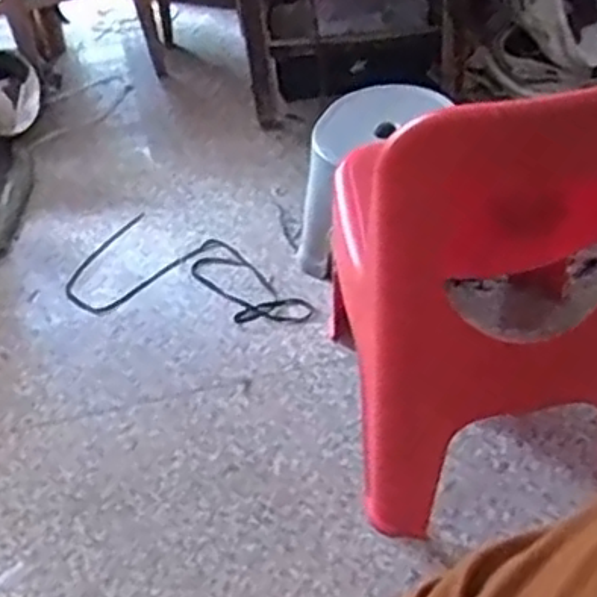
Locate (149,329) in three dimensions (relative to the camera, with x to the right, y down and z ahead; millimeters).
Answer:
(-237, 49, 1380)

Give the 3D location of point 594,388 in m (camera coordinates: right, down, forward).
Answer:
(0.310, 0.094, 0.917)

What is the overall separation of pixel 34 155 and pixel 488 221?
43.91 inches

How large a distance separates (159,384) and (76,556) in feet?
0.914

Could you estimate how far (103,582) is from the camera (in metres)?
1.080

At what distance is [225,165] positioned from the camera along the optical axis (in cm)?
168.3

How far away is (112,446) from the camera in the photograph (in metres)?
1.221

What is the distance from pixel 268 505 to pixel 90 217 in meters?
0.710

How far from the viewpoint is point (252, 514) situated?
44.49 inches

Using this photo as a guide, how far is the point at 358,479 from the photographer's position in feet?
3.756

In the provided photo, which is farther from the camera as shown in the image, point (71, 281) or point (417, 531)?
point (71, 281)

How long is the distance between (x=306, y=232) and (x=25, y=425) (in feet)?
1.729

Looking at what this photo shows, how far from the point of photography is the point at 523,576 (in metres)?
0.353

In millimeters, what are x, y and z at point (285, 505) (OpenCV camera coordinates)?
(-17, 264, 1133)

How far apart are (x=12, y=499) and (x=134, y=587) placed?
22.5 cm

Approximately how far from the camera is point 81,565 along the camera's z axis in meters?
1.097

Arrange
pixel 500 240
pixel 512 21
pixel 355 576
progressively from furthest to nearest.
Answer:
pixel 512 21 > pixel 355 576 > pixel 500 240

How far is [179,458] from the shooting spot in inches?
47.03

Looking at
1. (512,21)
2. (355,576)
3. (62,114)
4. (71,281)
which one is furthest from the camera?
(62,114)

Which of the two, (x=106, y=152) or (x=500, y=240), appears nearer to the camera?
(x=500, y=240)

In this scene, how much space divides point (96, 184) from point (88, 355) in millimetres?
444

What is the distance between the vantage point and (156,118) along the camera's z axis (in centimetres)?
192.5

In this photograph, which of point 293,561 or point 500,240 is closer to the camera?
point 500,240
